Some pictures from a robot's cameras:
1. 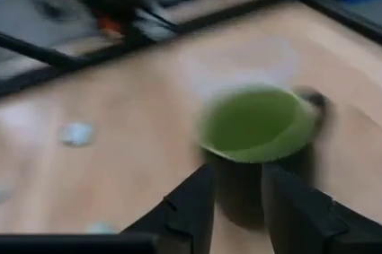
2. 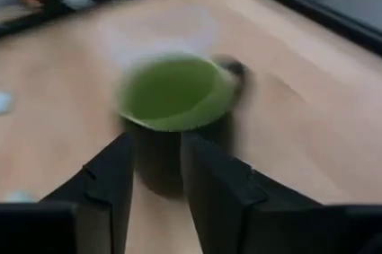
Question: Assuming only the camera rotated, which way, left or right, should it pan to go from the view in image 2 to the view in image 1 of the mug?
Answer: left

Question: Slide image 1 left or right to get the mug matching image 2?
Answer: left

